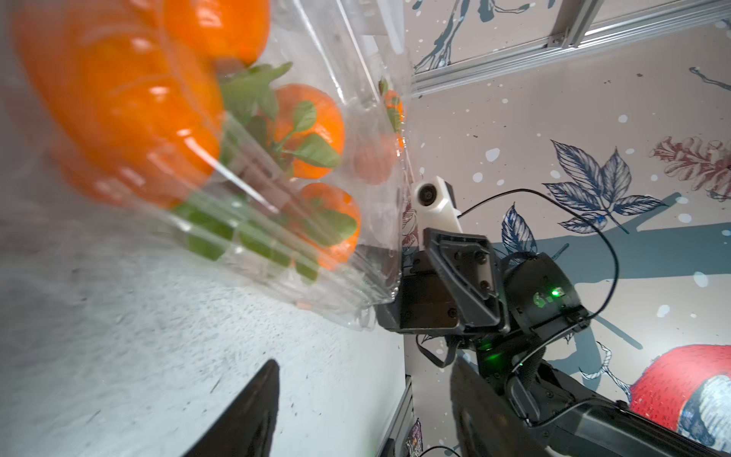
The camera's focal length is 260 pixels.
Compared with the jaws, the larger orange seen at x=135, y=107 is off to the left.
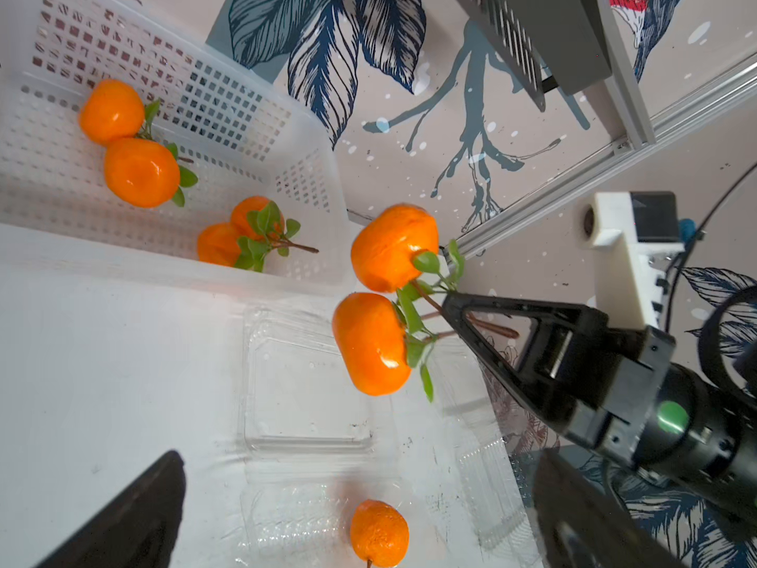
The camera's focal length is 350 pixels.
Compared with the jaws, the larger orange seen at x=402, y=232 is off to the right.
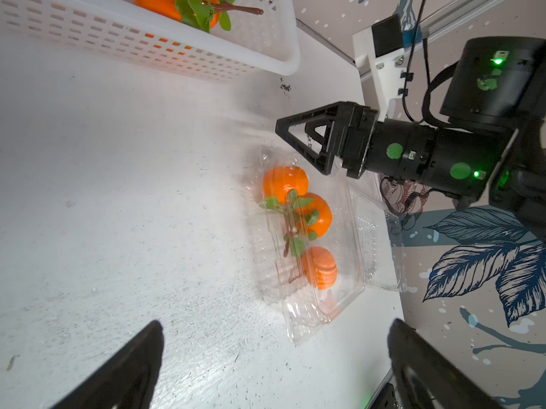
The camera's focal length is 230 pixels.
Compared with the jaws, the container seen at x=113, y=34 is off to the left.
